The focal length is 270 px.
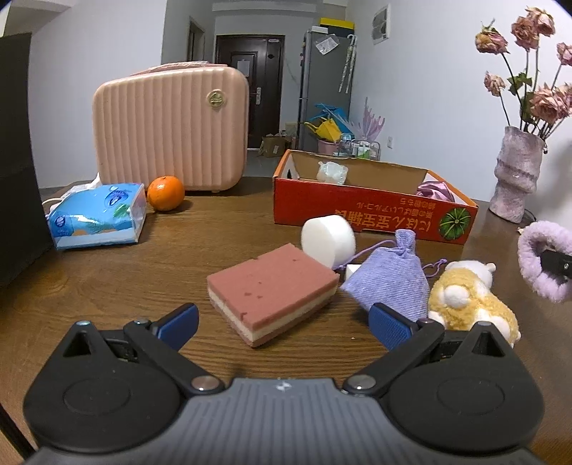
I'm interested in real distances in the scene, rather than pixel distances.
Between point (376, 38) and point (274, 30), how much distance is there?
2.70 metres

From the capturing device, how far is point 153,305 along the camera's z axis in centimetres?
23.0

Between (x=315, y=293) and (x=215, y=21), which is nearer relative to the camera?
(x=315, y=293)

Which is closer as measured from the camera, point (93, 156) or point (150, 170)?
point (150, 170)

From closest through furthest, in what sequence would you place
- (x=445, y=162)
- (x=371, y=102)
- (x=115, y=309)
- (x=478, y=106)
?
1. (x=115, y=309)
2. (x=478, y=106)
3. (x=445, y=162)
4. (x=371, y=102)

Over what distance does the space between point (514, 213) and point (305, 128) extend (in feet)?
8.64

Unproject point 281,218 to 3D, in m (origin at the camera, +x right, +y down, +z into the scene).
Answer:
(-0.005, -0.030, 0.388)

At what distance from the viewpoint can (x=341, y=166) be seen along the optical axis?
20.74 inches

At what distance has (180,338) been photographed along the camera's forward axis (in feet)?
0.37

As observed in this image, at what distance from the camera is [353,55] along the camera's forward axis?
7.785ft

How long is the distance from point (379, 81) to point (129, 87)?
2.10 meters

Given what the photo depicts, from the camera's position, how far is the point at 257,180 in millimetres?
569

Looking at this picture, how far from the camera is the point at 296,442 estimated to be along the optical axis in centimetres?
4.0

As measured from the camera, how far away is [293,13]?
3.31 metres

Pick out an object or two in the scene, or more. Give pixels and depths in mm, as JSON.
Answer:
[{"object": "purple drawstring pouch", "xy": [389, 279], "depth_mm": 214}, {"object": "blue tissue pack", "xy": [96, 220], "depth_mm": 281}, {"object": "yellow plush toy", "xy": [472, 304], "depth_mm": 177}, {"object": "pink suitcase", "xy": [168, 129], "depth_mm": 406}, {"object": "white round sponge", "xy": [327, 240], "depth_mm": 267}, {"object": "pink layered sponge", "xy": [271, 292], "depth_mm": 215}]

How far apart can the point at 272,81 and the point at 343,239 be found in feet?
15.27

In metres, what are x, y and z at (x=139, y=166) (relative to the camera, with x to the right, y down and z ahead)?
(-0.271, -0.136, 0.433)

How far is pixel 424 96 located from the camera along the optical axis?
1.24 metres
